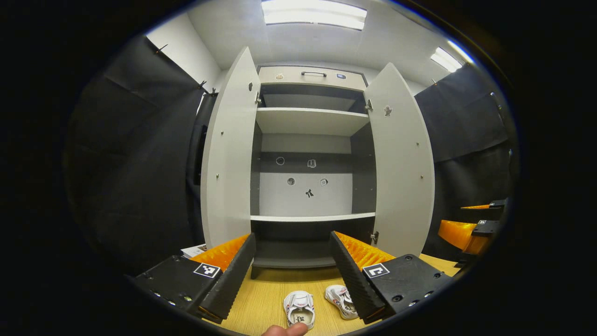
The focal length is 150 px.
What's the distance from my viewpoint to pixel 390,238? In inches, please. 13.4 inches
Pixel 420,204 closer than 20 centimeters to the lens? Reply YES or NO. NO
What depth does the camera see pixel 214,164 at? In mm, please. 237 millimeters
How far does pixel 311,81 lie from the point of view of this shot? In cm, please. 52.7 centimeters
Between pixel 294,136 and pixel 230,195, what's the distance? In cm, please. 53.5 centimeters
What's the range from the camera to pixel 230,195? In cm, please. 31.0 centimeters
